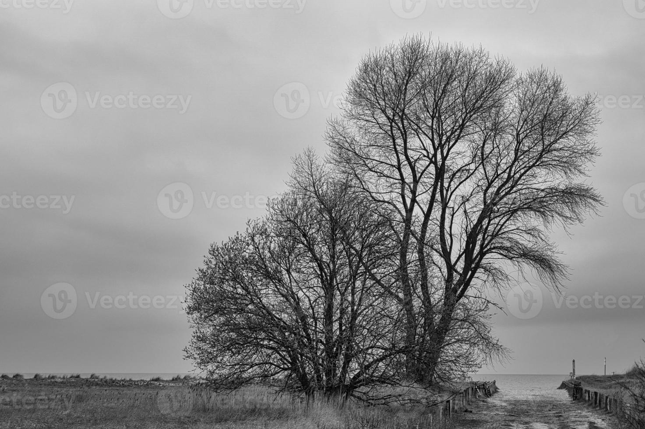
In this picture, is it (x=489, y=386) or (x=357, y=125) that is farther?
(x=489, y=386)

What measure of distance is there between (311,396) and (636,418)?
384 inches

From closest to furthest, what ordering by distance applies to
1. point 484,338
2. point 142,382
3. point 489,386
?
point 484,338, point 142,382, point 489,386

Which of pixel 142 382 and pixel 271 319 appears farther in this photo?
pixel 142 382

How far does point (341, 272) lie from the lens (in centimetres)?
2084

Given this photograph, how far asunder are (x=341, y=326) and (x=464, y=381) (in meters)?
5.22

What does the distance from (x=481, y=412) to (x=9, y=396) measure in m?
20.1

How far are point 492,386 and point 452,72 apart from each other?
116 feet

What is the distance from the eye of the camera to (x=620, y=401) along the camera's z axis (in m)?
21.6

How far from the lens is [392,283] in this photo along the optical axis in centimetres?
2084

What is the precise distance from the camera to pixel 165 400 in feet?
69.9

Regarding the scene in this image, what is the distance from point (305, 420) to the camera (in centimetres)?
1748

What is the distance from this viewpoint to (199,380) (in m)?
20.8

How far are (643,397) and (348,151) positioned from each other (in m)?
18.8

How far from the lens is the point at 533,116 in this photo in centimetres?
3025

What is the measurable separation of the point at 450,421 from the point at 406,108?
14987 millimetres

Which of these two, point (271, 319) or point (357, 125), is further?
point (357, 125)

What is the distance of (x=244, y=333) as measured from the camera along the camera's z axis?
1962cm

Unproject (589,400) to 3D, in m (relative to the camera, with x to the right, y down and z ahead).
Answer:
(14.30, 9.95, 31.81)

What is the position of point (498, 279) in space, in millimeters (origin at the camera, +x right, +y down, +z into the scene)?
(8812, 3263, 29812)

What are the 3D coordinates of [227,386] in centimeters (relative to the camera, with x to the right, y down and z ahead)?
(-321, 581, 2009)

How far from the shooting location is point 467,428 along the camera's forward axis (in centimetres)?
2061

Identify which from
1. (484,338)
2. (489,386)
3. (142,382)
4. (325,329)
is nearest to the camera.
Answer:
(325,329)
